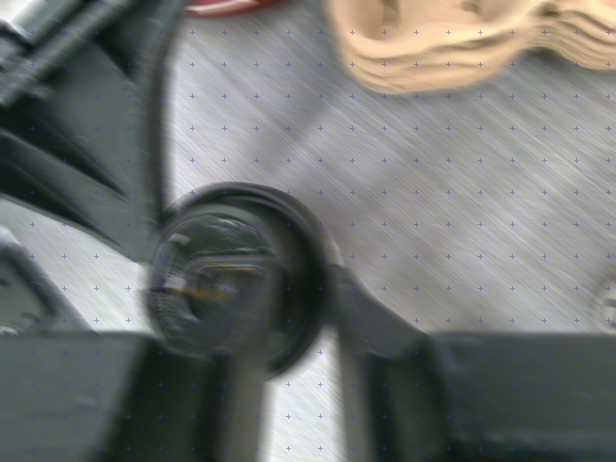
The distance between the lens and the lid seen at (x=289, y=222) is 15.4 cm.
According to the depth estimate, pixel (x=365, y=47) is 18.4 cm from the camera.
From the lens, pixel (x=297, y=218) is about 15.4 cm away.
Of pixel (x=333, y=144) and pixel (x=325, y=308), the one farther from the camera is pixel (x=333, y=144).
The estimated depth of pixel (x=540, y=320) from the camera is 23.8 cm.
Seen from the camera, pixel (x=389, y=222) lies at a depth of 25.8 cm.
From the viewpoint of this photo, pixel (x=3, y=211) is 33.0 cm away.
